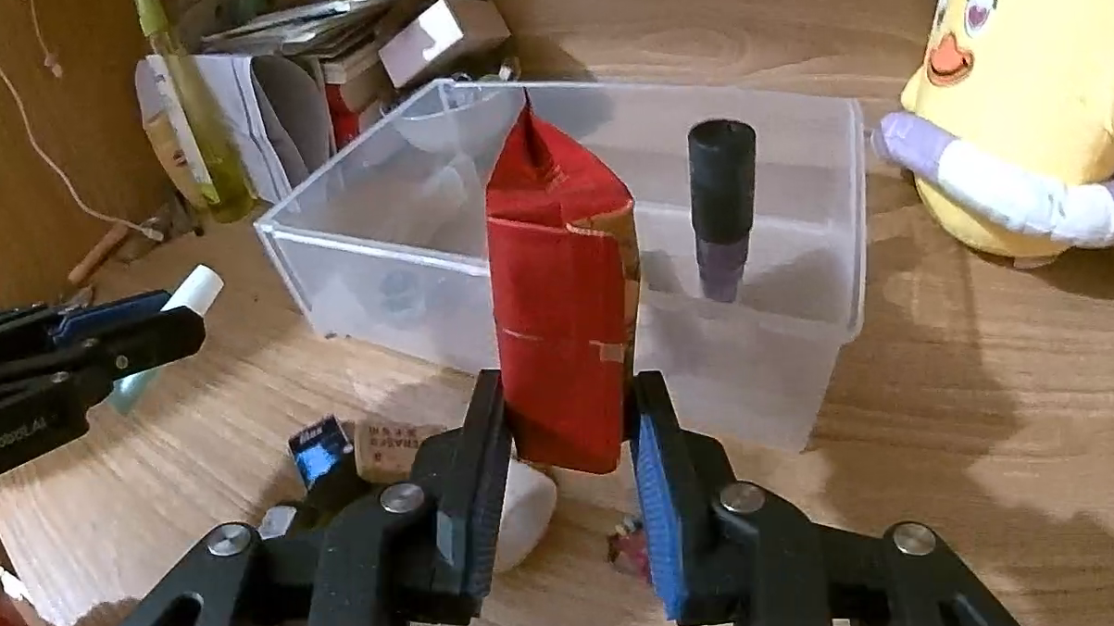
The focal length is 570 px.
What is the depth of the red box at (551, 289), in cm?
10.2
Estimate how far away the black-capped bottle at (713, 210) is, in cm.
23.0
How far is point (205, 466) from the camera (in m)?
0.230
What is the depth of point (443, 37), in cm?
37.2
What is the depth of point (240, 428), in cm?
24.9
